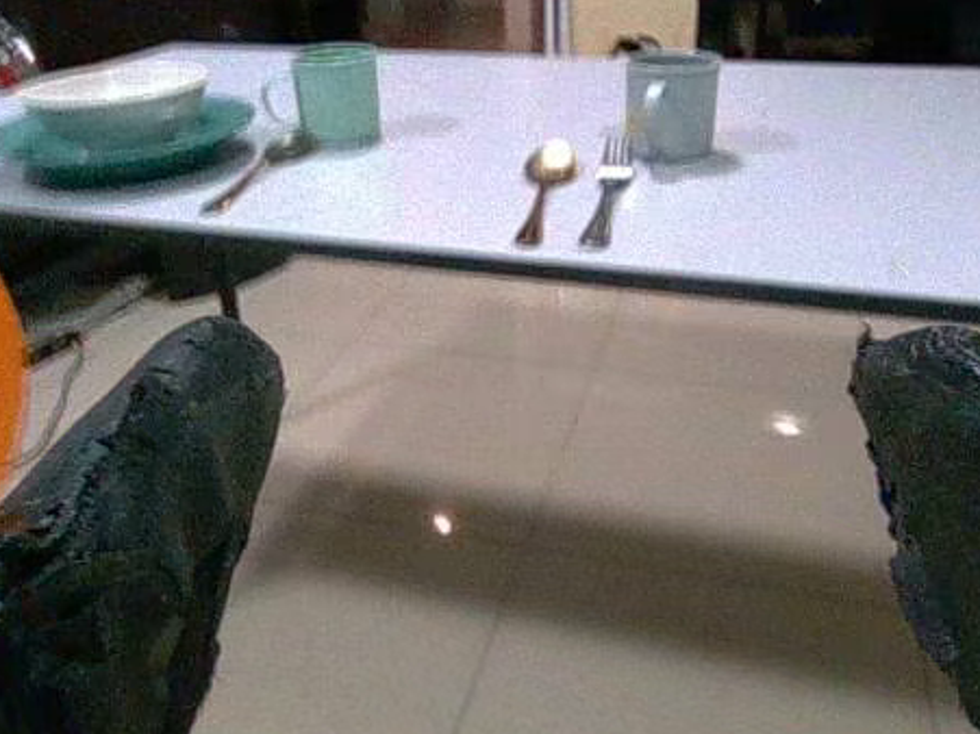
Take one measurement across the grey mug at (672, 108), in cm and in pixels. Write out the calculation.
True span ≈ 7.1 cm
Endpoints: (626, 105), (715, 111)
Apparent span = √((715 - 626)² + (111 - 105)²) = 89 px
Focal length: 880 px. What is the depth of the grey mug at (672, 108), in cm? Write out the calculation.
Distance = focal length · true span / apparent span = 880 · 7.1 / 89 = 70.2 cm
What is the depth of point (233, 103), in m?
0.789
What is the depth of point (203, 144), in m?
0.732
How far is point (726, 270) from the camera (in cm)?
54.2
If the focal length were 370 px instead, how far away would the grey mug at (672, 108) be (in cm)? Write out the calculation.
Distance = focal length · true span / apparent span = 370 · 7.1 / 89 = 29.5 cm
